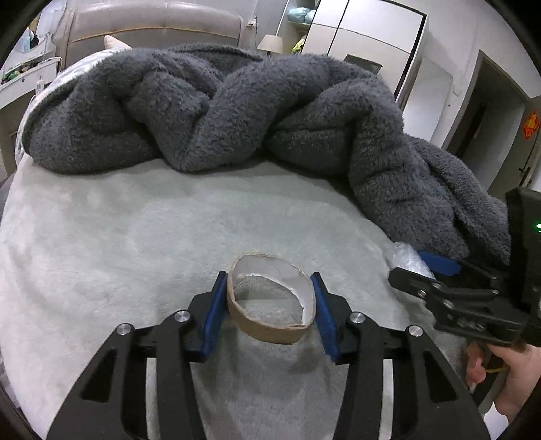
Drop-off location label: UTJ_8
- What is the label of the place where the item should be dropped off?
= The drop-off location label is UTJ_8.
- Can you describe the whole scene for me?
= You are looking across a bed in a bedroom, with a pale grey cover and a thick dark grey blanket bunched up across it. Black gripper fingers hold a brown ring in the foreground, and a person's hand is by another black device on the right. A padded headboard, white cabinets and a doorway are in the background.
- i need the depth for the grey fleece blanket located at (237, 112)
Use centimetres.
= 18.3
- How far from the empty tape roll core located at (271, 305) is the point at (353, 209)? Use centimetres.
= 16.9
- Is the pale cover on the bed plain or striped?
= Plain
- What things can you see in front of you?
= I can see a brown ring held between black gripper fingers, a bed with a pale cover, a bunched dark grey blanket, a headboard, white cabinets, a doorway and part of a person's hand.
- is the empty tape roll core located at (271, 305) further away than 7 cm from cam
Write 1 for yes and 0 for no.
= 1
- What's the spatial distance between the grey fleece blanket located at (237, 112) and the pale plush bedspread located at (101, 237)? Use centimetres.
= 16.6
